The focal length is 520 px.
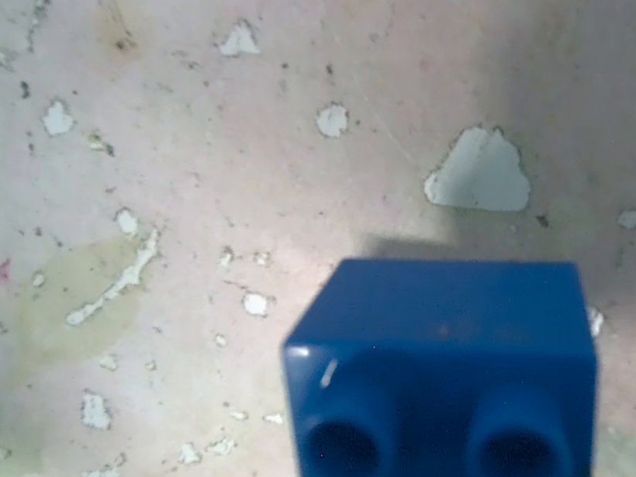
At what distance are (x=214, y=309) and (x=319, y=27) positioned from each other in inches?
2.83

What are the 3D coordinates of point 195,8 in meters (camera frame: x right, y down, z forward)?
(-0.024, -0.044, 0.113)

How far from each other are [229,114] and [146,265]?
0.046 meters

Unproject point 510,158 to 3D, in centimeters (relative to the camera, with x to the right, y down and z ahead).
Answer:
(3.9, -1.5, 10.0)

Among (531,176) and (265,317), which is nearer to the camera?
(531,176)

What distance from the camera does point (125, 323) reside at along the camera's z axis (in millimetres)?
157

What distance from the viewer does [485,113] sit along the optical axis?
98mm

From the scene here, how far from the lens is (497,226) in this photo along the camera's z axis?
107 mm

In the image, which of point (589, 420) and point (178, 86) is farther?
point (178, 86)

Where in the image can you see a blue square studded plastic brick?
[439, 387]

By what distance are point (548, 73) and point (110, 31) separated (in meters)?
0.093

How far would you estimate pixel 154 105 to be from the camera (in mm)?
126

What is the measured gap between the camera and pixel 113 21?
121 millimetres

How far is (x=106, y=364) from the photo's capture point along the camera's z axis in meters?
0.165

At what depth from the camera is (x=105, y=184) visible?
140mm

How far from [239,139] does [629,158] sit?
3.26 inches

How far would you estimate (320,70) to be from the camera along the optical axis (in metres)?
0.108

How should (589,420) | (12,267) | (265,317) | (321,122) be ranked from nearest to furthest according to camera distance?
(589,420), (321,122), (265,317), (12,267)
